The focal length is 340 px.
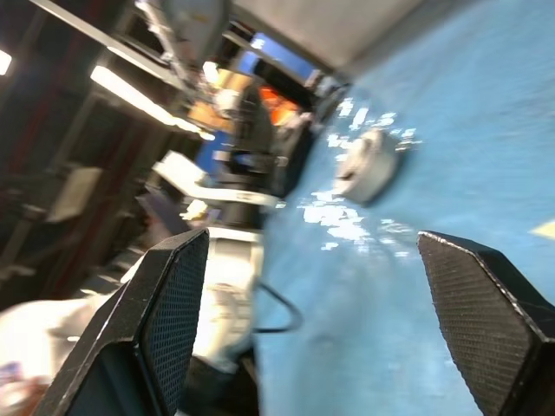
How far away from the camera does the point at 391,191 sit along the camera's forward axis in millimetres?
358

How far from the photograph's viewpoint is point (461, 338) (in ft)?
0.26

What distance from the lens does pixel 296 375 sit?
326 mm

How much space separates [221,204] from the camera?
0.31 metres

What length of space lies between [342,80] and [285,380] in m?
0.80

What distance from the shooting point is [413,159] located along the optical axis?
354 millimetres

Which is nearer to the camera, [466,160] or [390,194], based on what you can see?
[466,160]

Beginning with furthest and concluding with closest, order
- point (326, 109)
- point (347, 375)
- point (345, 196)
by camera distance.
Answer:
point (326, 109)
point (345, 196)
point (347, 375)

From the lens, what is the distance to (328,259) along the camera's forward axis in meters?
0.40

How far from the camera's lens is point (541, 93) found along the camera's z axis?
24.0 cm

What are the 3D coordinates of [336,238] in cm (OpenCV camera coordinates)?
(7.6, 3.3, 41.3)

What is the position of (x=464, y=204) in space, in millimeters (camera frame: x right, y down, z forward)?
(139, -5, 249)

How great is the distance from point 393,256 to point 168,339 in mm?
258

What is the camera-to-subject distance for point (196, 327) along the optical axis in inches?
3.59

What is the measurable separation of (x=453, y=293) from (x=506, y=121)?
0.23 meters

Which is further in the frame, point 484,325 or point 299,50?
point 299,50

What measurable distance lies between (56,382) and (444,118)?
37.4 cm

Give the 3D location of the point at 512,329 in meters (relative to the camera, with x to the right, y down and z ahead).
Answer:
(0.044, 0.022, 0.063)

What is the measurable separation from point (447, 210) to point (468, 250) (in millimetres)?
206

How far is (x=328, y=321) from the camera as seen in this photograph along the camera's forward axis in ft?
1.07

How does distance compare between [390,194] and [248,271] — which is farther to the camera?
[390,194]

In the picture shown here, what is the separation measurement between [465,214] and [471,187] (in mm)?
24

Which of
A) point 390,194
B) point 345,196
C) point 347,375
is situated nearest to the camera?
point 347,375
